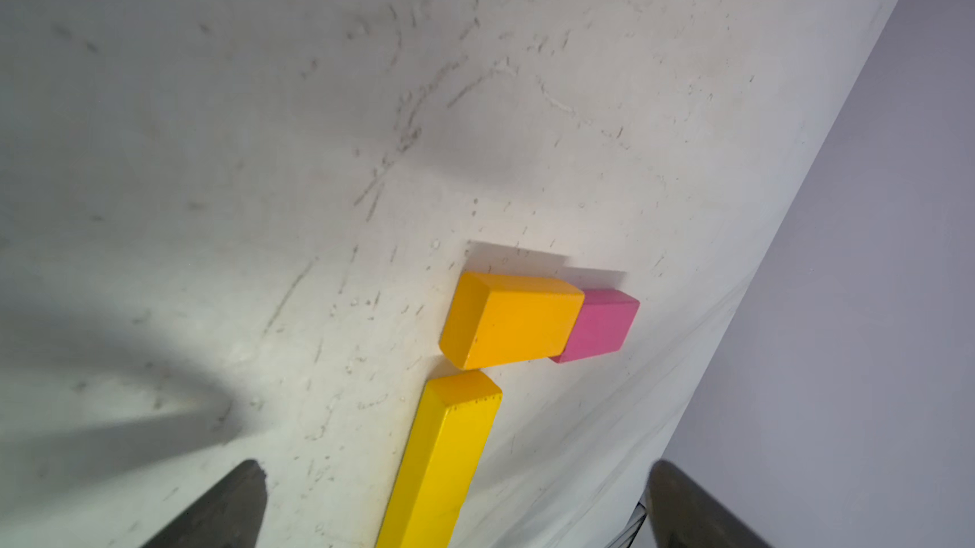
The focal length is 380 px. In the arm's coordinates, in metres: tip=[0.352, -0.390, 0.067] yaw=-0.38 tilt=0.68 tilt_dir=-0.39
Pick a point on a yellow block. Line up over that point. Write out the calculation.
Yellow block: pixel (459, 404)
Going straight down, the gripper lands at: (376, 379)
Error right in the image ≈ 0.023 m
Error up in the image ≈ -0.014 m
Image right, in the arm's axes = (cos(yaw), sin(yaw)) = (cos(-0.38), sin(-0.38)) = (0.929, -0.371)
Image up, in the arm's axes = (-sin(yaw), cos(yaw)) = (0.371, 0.929)
Move = error right · image right + error up · image up = 0.023 · (0.929, -0.371) + (-0.014) · (0.371, 0.929) = (0.016, -0.022) m
Goal = tip + move = (0.352, -0.390) + (0.016, -0.022) = (0.368, -0.412) m
Length of the move = √(0.016² + (-0.022)²) = 0.027 m
Lined up to begin with (within 0.02 m)? 0.027 ≥ 0.02, so no
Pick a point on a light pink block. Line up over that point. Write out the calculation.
Light pink block: pixel (607, 314)
Going straight down, the gripper lands at: (376, 379)
Error right in the image ≈ 0.111 m
Error up in the image ≈ -0.014 m, ignoring height (the point only appears above the landing spot because of the viewpoint)
Image right, in the arm's axes = (cos(yaw), sin(yaw)) = (cos(-0.38), sin(-0.38)) = (0.929, -0.371)
Image up, in the arm's axes = (-sin(yaw), cos(yaw)) = (0.371, 0.929)
Move = error right · image right + error up · image up = 0.111 · (0.929, -0.371) + (-0.014) · (0.371, 0.929) = (0.098, -0.054) m
Goal = tip + move = (0.352, -0.390) + (0.098, -0.054) = (0.450, -0.444) m
Length of the move = √(0.098² + (-0.054)²) = 0.112 m
Lined up to begin with (within 0.02 m)? 0.112 ≥ 0.02, so no
